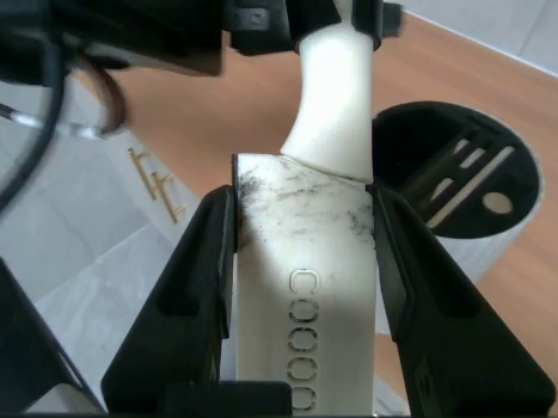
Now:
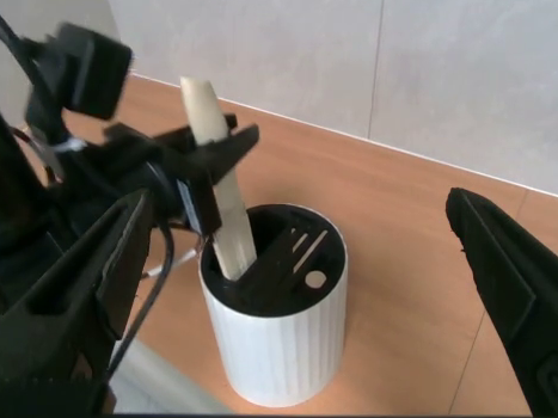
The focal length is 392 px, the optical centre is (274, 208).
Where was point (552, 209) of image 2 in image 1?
out of view
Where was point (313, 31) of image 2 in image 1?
out of view
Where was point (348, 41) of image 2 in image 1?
out of view
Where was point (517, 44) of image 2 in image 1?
out of view
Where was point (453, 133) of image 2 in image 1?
out of view
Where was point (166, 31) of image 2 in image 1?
out of view
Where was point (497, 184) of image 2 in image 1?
out of view
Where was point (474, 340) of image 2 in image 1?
out of view
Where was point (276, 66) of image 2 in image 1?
out of view
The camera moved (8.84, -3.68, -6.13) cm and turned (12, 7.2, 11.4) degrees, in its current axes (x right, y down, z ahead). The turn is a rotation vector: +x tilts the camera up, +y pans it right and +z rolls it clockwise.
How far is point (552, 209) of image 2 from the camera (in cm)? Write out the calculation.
Same point in image 1: out of view, so can't triangulate
Estimated depth ≈ 62.2 cm
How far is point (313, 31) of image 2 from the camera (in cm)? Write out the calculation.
Same point in image 1: out of view, so can't triangulate
Estimated depth ≈ 70.2 cm
